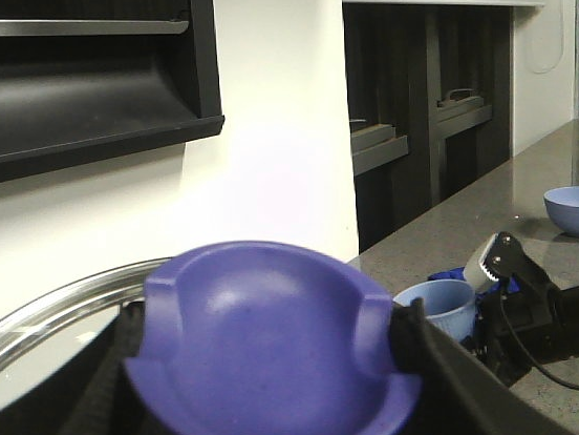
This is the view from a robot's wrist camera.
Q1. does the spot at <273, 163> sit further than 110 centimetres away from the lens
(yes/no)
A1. no

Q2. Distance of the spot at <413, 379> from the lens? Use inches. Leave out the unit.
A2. 4

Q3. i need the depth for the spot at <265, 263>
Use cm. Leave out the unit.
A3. 13

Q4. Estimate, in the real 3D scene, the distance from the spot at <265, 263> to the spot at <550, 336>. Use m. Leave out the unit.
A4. 0.41

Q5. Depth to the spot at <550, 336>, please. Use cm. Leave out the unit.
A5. 46

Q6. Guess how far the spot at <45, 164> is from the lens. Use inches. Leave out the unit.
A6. 17

